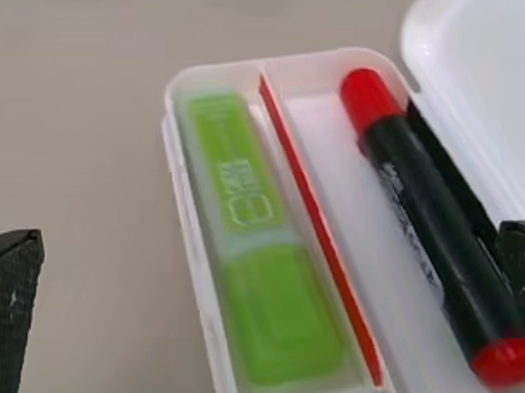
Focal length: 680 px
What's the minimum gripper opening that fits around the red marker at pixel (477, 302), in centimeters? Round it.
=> My estimate is 2 centimeters.
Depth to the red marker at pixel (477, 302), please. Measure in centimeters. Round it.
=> Its depth is about 18 centimeters.
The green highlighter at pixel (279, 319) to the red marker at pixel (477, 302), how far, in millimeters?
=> About 53 millimeters, straight-line.
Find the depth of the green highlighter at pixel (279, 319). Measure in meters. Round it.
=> 0.18 meters from the camera.
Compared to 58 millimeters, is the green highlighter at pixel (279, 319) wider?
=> no
